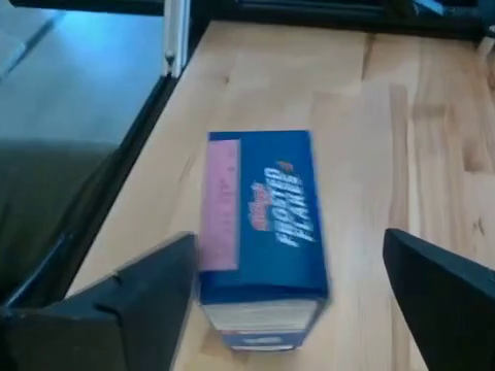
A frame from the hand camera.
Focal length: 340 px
Need to align with the box @ (261,248): what's my horizontal and vertical correction?
Answer: Shift it 0.01 metres to the left and 0.00 metres down.
